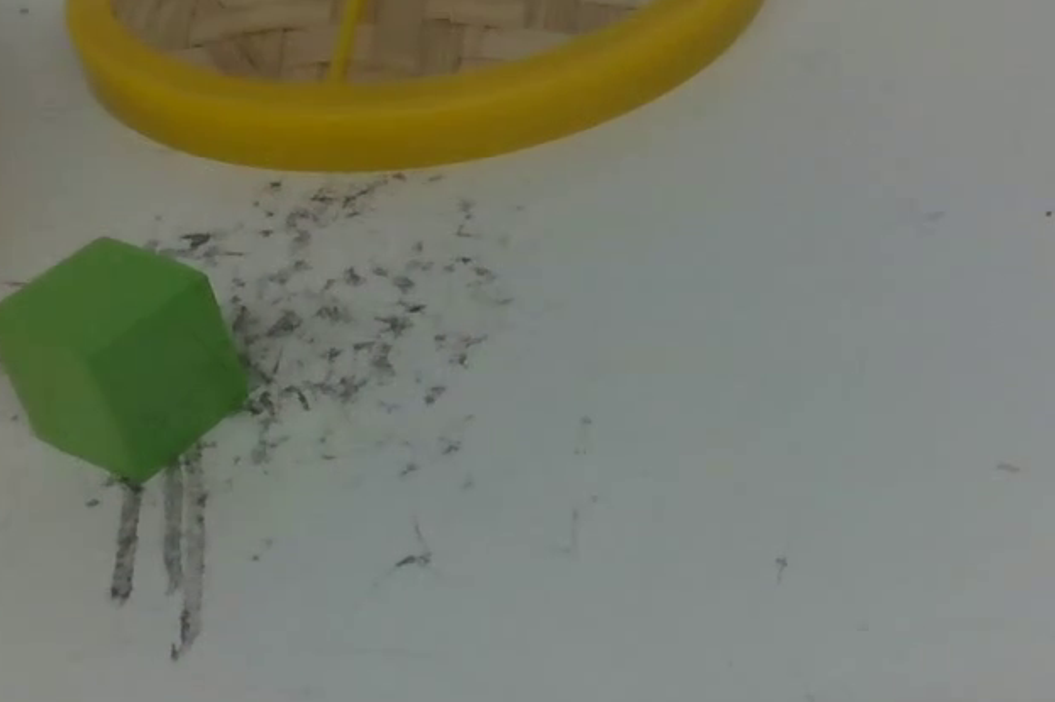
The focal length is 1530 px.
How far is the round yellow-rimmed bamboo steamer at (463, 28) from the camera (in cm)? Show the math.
True span ≈ 19.8 cm
Edge pixels: (71, 28), (740, 28)
Apparent span = 740 - 71 = 669 px
Depth = focal length * true span / apparent span = 1530 * 19.8 / 669 = 45.3 cm
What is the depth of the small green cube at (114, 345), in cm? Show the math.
True span ≈ 4.8 cm
Edge pixels: (60, 262), (183, 450)
Apparent span = sqrt((183 - 60)^2 + (450 - 262)^2) = 225 px
Depth = focal length * true span / apparent span = 1530 * 4.8 / 225 = 32.6 cm
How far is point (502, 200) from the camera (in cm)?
40.3
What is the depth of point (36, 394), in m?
0.34
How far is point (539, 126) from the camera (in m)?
0.42
